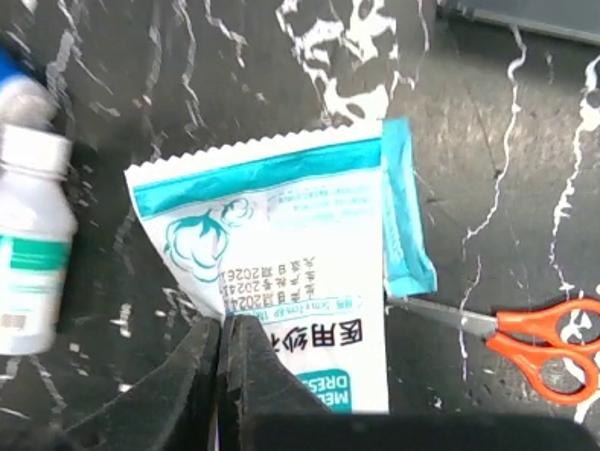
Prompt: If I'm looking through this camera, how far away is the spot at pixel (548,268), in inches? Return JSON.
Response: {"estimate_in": 10.0}

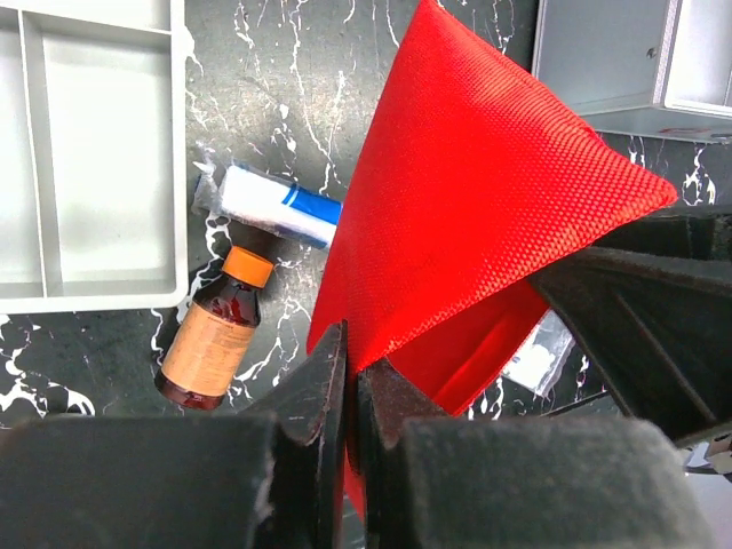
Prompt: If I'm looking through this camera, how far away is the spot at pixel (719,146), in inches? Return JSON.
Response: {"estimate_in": 18.1}

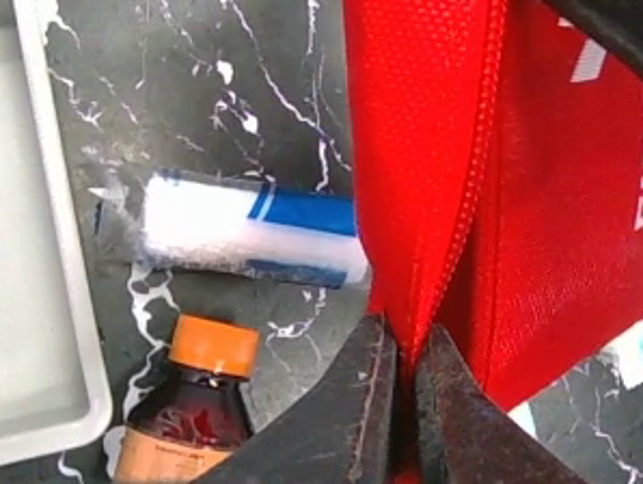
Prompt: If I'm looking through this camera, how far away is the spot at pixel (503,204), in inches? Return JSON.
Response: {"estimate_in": 5.9}

